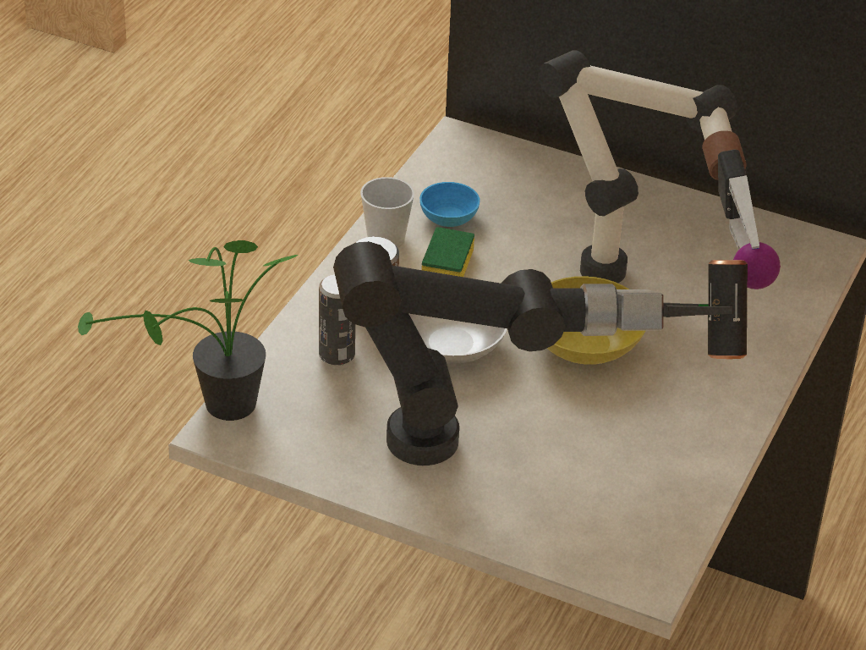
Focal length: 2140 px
Along the camera's viewing axis, the cup located at [387, 208] is 3.27m out.
In camera coordinates, the ball located at [759, 265] has a depth of 2.99m.
In the real scene, the point at [123, 456] and the ball located at [759, 265] are separated by 1.64m, point to point.
